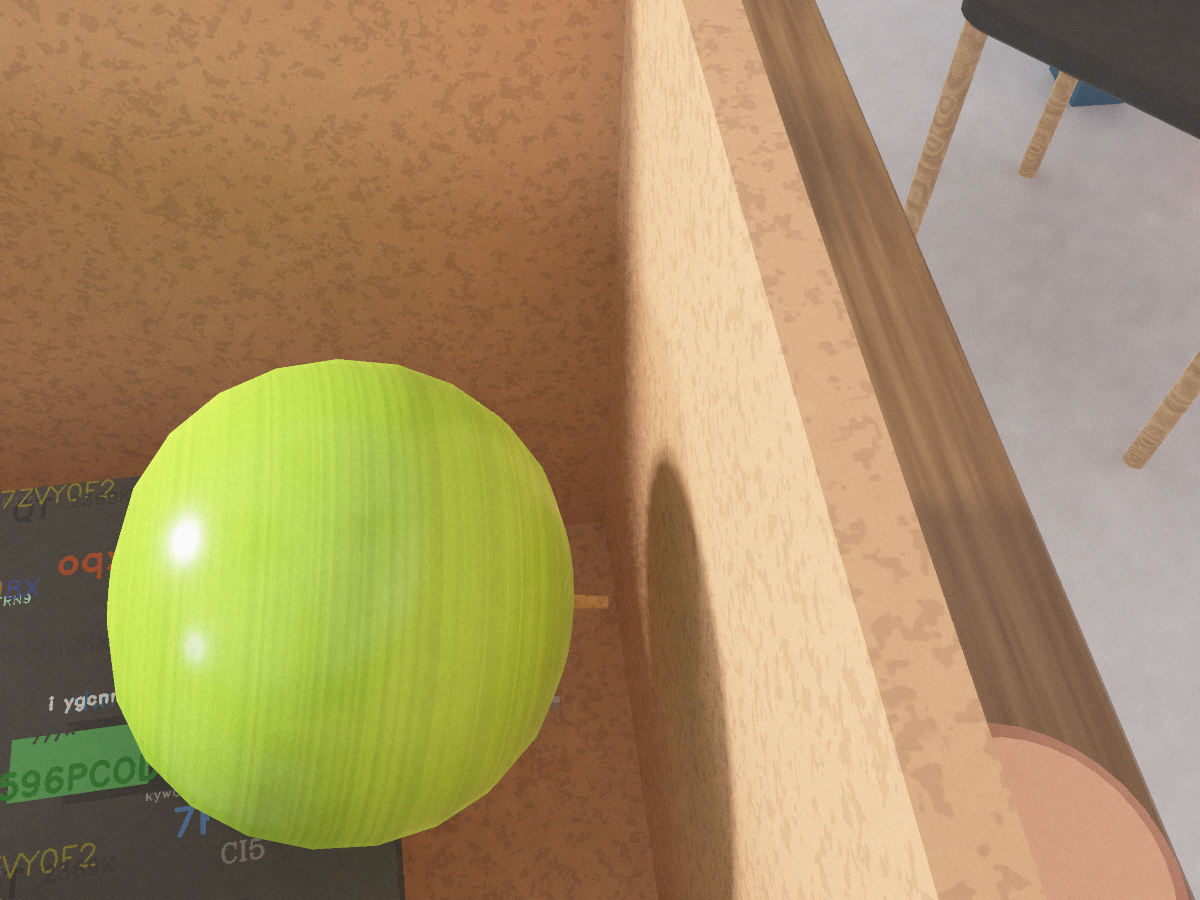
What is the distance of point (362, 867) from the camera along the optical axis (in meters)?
0.21

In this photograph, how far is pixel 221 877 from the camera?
0.21m

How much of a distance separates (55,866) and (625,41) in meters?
0.19

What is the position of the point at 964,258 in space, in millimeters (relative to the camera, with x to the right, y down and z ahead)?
(522, -274, 1546)

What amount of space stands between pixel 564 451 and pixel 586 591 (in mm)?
49

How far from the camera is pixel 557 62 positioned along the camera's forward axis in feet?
0.69

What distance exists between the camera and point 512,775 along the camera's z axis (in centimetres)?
30.5

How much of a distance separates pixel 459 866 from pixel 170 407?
0.14m

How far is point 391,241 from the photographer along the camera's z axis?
243 millimetres

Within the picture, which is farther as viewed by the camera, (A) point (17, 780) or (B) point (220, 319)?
(B) point (220, 319)

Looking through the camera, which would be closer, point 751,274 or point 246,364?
point 751,274

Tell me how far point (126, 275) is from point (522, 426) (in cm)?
11.1

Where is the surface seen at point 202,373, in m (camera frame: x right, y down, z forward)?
(-0.100, -0.019, 0.272)

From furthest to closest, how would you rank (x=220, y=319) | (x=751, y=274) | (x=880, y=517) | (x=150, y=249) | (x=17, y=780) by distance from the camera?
(x=220, y=319) → (x=150, y=249) → (x=17, y=780) → (x=751, y=274) → (x=880, y=517)

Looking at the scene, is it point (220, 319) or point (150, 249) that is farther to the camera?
point (220, 319)

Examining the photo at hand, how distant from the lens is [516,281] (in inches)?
10.18

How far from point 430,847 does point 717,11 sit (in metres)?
0.23

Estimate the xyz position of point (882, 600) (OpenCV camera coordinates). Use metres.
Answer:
(0.025, 0.013, 0.096)

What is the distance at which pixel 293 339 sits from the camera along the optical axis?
266 millimetres

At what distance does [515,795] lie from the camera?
0.30 metres

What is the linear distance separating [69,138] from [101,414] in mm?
89

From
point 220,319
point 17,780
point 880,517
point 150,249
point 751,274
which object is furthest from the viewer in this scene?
point 220,319

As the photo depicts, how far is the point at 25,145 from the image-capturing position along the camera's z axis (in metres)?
0.21
